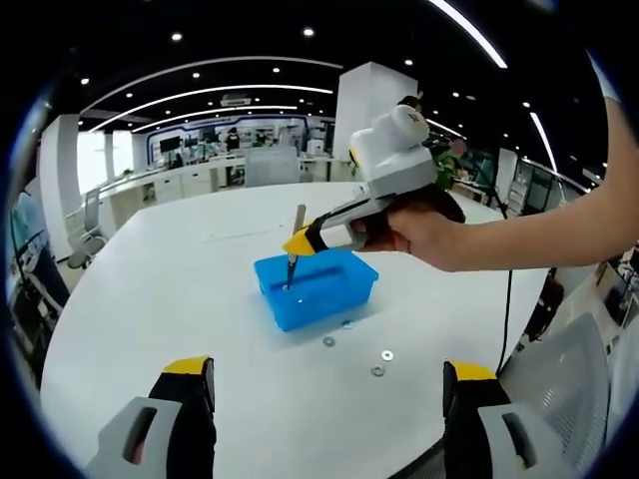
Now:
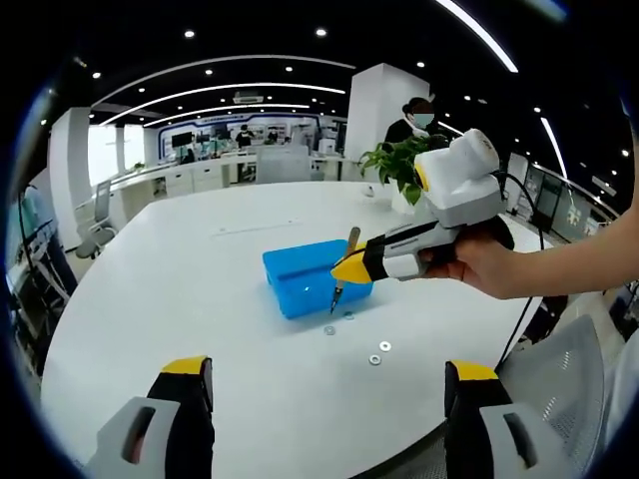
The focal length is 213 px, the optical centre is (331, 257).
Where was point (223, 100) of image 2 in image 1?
[210, 103]
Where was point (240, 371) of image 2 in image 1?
[237, 389]
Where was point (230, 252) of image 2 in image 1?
[220, 261]
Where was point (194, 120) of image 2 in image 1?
[182, 124]
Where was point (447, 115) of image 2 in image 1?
[435, 112]
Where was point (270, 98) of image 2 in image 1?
[257, 100]
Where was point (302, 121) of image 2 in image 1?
[289, 122]
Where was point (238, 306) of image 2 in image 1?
[230, 319]
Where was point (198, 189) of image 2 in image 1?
[187, 194]
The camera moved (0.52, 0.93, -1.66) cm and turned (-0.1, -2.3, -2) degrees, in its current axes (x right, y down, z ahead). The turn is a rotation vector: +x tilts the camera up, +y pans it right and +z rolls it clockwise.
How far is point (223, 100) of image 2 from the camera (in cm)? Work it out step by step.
In image 1: (210, 103)
Lens distortion: too large to triangulate
Depth by eye ~ 340.6 cm
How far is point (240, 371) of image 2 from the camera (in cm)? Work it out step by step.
In image 1: (237, 389)
Lens distortion: too large to triangulate
Depth by eye ~ 21.6 cm
